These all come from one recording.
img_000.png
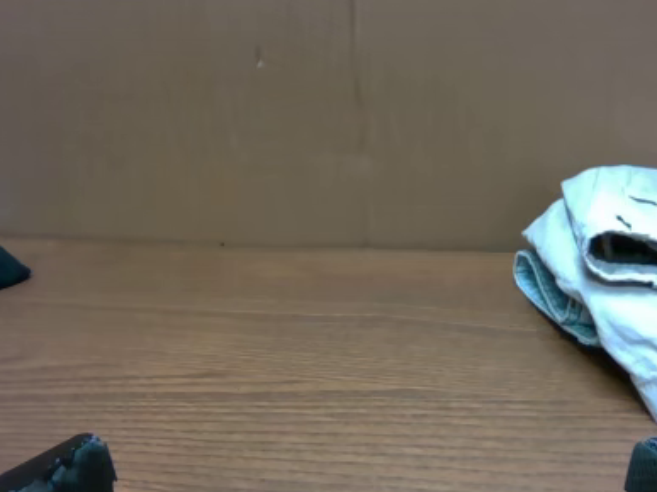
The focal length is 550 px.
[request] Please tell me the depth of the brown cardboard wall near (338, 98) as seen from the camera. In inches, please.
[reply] 22.7
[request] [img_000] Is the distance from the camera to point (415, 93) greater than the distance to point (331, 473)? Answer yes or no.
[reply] yes
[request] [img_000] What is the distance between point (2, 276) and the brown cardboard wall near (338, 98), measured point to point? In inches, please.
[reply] 16.4
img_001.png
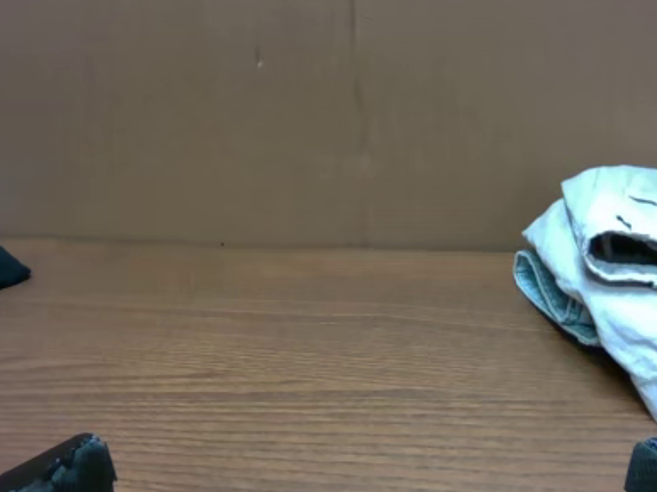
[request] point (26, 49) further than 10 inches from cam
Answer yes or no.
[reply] yes
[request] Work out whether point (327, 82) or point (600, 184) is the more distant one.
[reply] point (327, 82)
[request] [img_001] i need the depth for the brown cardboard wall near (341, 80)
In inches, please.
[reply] 22.3
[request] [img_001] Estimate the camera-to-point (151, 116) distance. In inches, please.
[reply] 25.1
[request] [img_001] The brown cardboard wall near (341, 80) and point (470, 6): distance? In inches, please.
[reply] 5.6
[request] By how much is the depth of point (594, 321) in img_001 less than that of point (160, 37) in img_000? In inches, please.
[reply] 8.8
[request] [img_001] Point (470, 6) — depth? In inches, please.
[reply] 19.9
